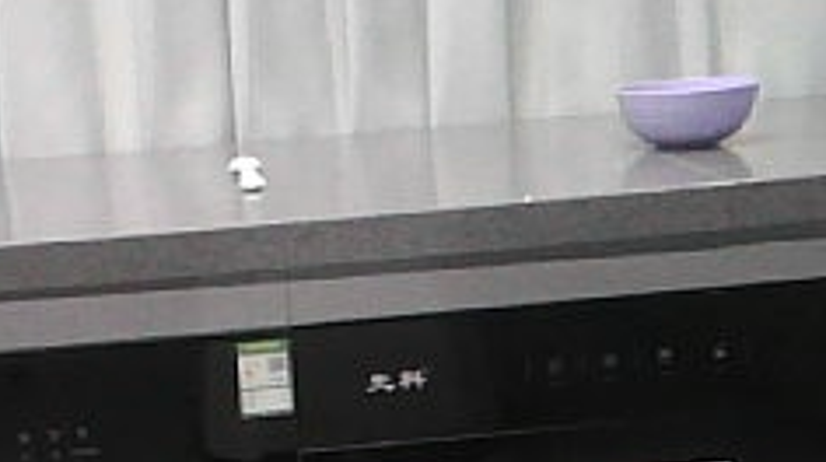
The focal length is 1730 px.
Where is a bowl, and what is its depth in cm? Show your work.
Pixel: (694, 110)
Edges: (626, 117), (752, 107)
Size in pixels = √((752 - 626)² + (117 - 107)²) = 126 px
True size ≈ 11.3 cm
Distance = focal length · true size / size in pixels = 1730 · 11.3 / 126 = 155.2 cm
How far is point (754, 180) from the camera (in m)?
1.417
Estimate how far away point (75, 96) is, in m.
2.005
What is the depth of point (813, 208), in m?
1.420
